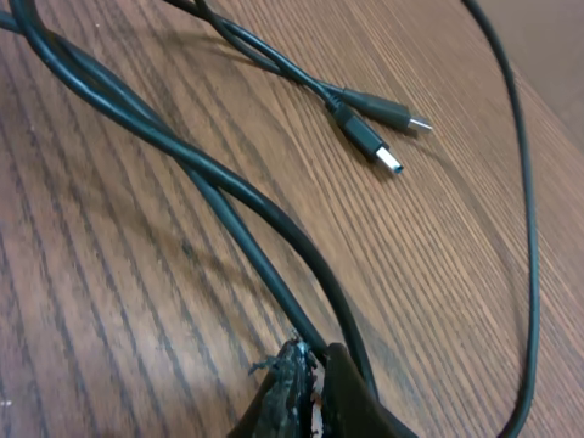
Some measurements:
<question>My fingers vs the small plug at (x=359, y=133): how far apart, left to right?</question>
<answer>1.6 cm to the right, approximately.</answer>
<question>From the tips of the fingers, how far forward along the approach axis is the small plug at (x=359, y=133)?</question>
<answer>About 11.0 cm.</answer>
